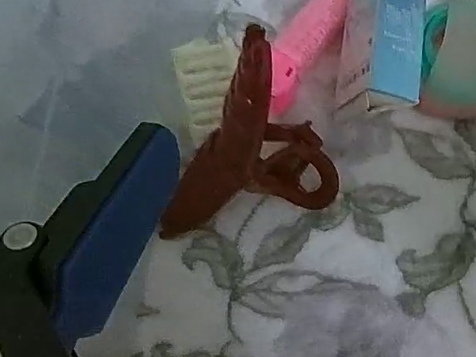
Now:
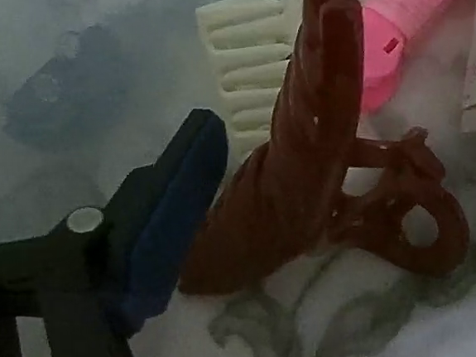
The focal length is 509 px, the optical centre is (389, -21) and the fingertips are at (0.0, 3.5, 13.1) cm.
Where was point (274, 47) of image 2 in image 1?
[217, 73]
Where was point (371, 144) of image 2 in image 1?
[278, 127]
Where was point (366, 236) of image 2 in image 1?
[278, 187]
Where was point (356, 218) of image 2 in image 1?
[270, 174]
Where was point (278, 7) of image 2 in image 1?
[219, 48]
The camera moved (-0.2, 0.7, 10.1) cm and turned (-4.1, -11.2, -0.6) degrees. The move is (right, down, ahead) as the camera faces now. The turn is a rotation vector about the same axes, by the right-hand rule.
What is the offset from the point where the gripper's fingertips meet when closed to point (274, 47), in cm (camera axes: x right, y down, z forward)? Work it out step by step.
Same point in image 1: (217, 73)
Lens distortion: too large to triangulate
Estimated depth ≈ 14.6 cm
Right of the camera = (x - centre x) · depth / focal length = (274 - 389) · 14.6 / 509 = -3.3 cm
Down from the camera = (y - centre y) · depth / focal length = (47 - (-21)) · 14.6 / 509 = 2.0 cm
Offset = (right, down, depth) - fingertips = (-3.3, 2.0, 14.6) - (0.0, 3.5, 13.1) = (-3.3, -1.5, 1.5) cm
Between the fingers? no
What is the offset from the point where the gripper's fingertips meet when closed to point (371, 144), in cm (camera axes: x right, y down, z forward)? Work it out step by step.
Same point in image 1: (278, 127)
Lens distortion: small
With the camera's turn undone = (278, 127) rotated by (4.1, 11.2, 0.6) degrees = (379, 85)
Shift in y = 85 - 144 = -59 px
Pixels from centre = 85 - (-21) = 106 px
Depth = (focal length · move down - pixels from centre · move ahead) / shift = (509 · 0.7 - 106 · 10.1) / (-59) = (356.3 - 1070.6) / (-59) = -714.3 / (-59) = 12.1 cm
Right of the camera ≈ -0.5 cm
Down from the camera ≈ 4.1 cm
Offset = (right, down, depth) - fingertips = (-0.5, 4.1, 12.1) - (0.0, 3.5, 13.1) = (-0.5, 0.6, -1.0) cm
Between the fingers? yes
